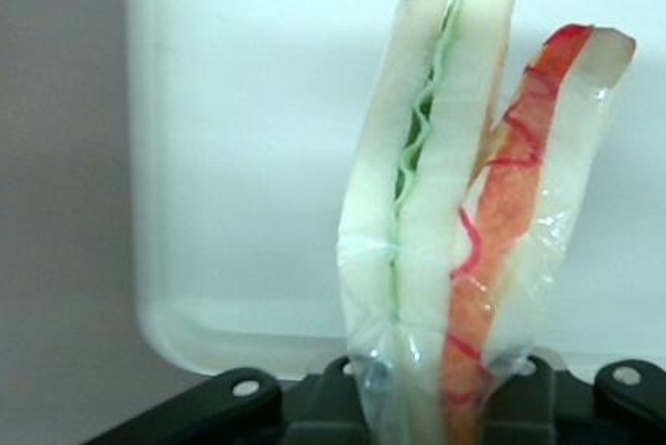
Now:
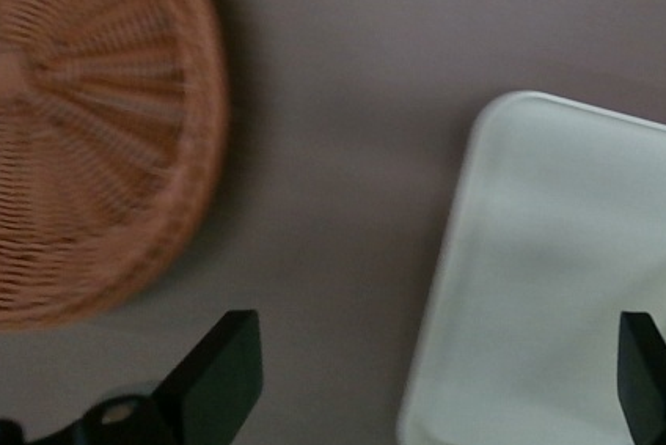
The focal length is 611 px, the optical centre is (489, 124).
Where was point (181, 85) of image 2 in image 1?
out of view
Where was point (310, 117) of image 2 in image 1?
out of view
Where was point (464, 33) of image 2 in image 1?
out of view
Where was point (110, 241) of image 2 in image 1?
out of view
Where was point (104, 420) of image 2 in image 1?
on the gripper
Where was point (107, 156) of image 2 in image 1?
out of view
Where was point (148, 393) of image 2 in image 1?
on the gripper
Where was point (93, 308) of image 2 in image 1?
out of view
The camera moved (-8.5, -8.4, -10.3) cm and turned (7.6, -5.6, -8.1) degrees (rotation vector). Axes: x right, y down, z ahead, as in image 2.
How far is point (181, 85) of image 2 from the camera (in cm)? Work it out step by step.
Match in image 1: out of view, so can't triangulate
Estimated depth ≈ 36.1 cm
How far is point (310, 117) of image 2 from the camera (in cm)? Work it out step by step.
Match in image 1: out of view, so can't triangulate
Estimated depth ≈ 37.4 cm
